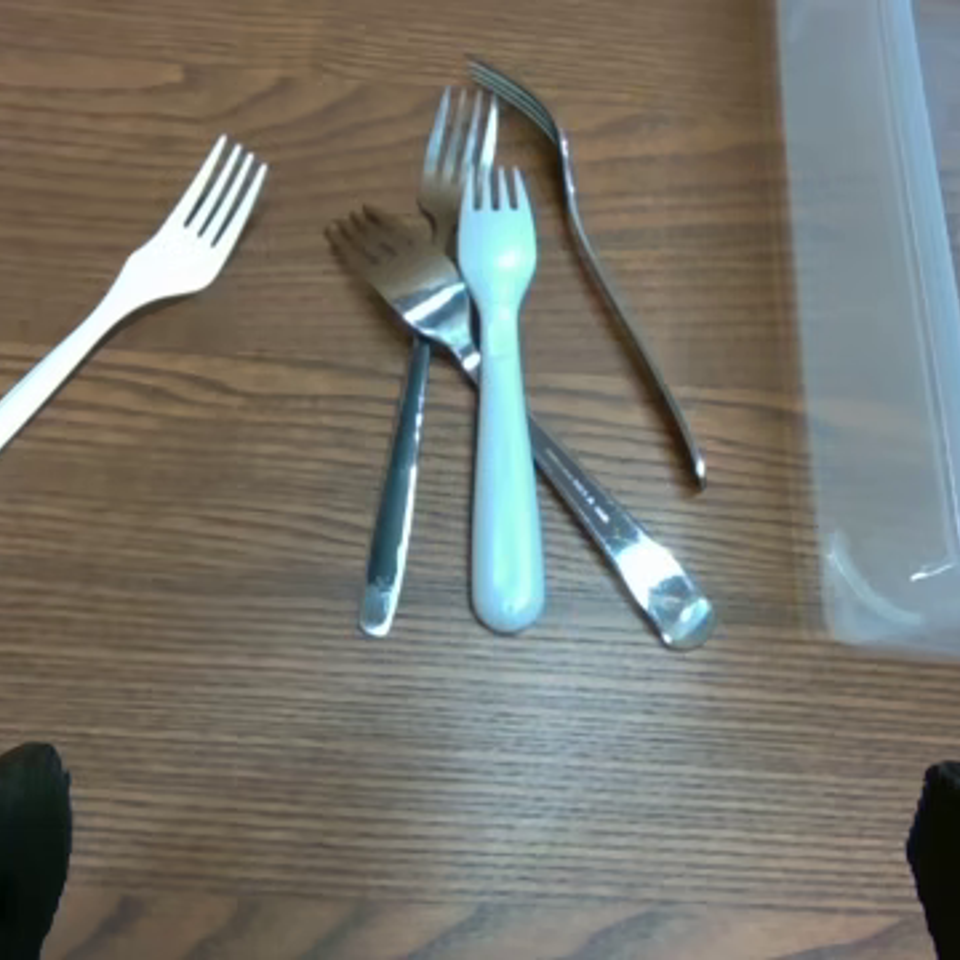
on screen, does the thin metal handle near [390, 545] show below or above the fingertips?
Above
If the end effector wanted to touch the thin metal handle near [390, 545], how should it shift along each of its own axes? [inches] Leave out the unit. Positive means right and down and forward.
(-1.3, 2.5, 6.3)
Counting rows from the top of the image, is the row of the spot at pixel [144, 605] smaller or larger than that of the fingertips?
Smaller
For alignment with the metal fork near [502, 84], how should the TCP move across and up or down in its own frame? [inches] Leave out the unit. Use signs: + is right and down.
(0.1, -2.5)
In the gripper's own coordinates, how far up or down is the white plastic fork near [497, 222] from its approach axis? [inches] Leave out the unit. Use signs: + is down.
-0.9
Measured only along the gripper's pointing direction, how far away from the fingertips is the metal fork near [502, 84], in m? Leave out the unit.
0.295
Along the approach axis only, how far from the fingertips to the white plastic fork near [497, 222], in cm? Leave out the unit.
22.3
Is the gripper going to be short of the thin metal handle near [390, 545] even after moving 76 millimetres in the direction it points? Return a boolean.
True
